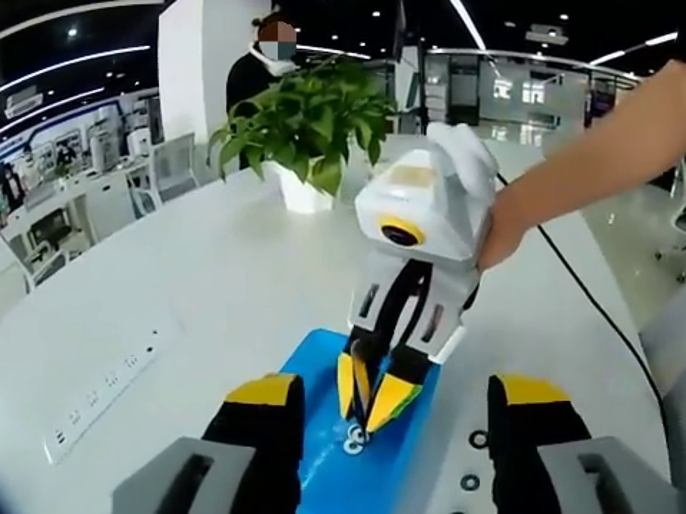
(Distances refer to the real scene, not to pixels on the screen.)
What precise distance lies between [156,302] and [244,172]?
2.679ft

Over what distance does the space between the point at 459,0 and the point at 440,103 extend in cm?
246.4

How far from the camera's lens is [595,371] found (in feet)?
0.717

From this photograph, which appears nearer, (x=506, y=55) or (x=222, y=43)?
(x=222, y=43)

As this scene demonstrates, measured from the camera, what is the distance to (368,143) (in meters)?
0.546

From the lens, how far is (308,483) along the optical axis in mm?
190

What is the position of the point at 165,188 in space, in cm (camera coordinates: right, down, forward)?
(-141.0, -50.1, 203.2)

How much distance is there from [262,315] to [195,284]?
0.165m

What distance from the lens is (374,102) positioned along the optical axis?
0.540 metres

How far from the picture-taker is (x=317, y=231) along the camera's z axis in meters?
0.589

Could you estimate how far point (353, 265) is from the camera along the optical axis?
0.468 metres

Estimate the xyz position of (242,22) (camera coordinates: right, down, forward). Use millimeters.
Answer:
(-1232, -2492, 2440)

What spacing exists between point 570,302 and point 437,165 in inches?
12.48

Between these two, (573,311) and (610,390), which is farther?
(573,311)

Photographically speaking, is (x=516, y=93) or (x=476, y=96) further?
(x=476, y=96)

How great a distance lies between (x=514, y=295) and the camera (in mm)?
354

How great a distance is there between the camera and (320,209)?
67.6 centimetres
